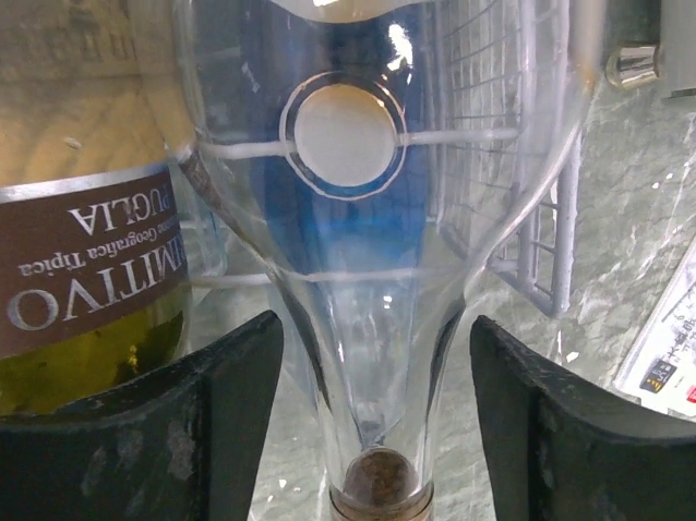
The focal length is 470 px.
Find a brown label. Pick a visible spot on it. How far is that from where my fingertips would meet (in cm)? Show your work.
Where the fingertips would meet: at (375, 319), depth ≈ 14.9 cm
Brown label: at (54, 262), depth ≈ 8.4 cm
Ahead = object depth - fingertip depth = 8.4 - 14.9 = -6.5 cm
Right of the fingertips ≈ -5.6 cm
Down from the fingertips ≈ -1.8 cm
Straight-line distance = √(ahead² + right² + down²) = √((-6.5)² + (-5.6)² + (-1.8)²) = 8.8 cm
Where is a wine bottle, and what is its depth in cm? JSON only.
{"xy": [63, 291], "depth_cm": 8.6}
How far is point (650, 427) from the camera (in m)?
0.063
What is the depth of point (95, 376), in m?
0.099
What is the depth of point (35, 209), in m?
0.081
